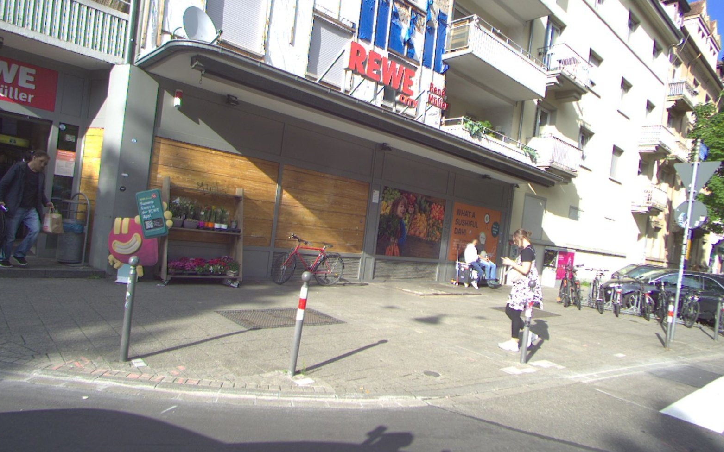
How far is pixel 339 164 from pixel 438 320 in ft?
14.6

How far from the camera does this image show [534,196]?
17.5 meters

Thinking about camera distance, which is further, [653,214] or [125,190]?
[653,214]

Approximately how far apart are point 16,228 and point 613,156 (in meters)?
23.9

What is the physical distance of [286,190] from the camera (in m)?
9.88

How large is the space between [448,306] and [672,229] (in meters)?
28.0

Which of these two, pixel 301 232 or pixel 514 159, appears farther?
pixel 514 159

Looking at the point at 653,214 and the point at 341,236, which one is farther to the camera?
the point at 653,214

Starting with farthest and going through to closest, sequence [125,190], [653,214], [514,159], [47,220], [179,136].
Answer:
[653,214] > [514,159] > [179,136] > [125,190] > [47,220]

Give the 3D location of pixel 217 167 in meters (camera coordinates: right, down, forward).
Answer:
(-2.80, -1.08, 8.79)

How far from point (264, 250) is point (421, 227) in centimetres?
509

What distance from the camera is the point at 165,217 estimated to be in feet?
25.1

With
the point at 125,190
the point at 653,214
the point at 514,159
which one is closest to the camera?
the point at 125,190

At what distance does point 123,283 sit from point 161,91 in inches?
128

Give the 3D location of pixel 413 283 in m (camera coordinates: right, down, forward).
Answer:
(1.43, 1.54, 12.69)

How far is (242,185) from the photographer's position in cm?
918

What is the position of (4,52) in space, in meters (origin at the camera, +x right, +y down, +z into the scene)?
(-5.76, -2.69, 7.30)

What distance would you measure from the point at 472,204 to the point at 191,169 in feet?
29.8

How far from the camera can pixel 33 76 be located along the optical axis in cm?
759

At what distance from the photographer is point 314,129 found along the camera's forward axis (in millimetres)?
10249

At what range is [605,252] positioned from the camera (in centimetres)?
2269

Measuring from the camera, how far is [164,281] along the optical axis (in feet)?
25.6

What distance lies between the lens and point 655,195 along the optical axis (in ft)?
79.8
